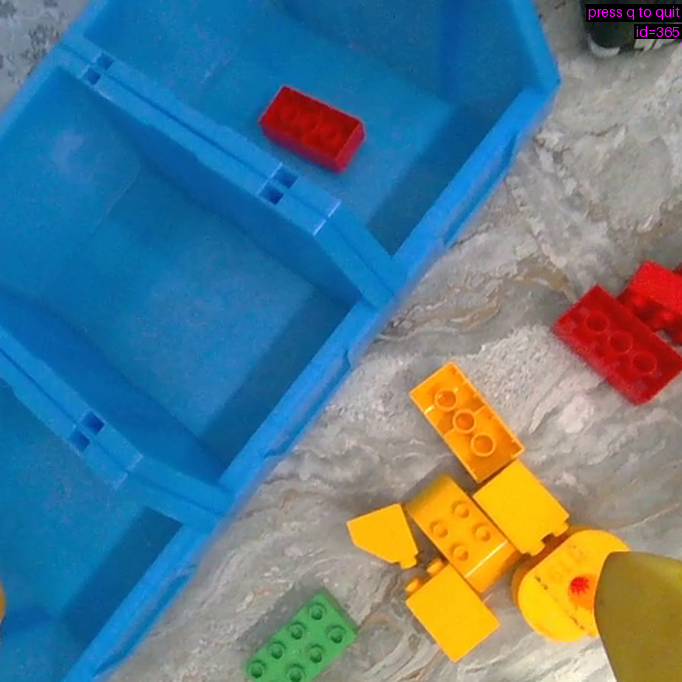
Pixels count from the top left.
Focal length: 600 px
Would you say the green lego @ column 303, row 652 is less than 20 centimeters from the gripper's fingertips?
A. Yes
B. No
B. No
